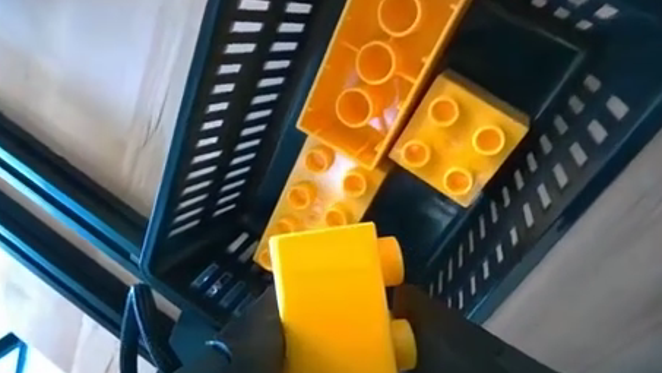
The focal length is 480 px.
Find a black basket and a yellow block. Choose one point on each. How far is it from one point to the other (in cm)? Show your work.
Black basket: pixel (567, 149), depth ≈ 12.6 cm
Yellow block: pixel (333, 318), depth ≈ 8.5 cm
Difference across the image ≈ 7.5 cm
Depth difference = 12.6 - 8.5 = 4.1 cm
Straight-line distance = √(difference across the image² + depth difference²) = √(7.5² + 4.1²) = 8.5 cm
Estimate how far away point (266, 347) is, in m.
0.074
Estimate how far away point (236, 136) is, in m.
0.179
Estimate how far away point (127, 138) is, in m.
0.239
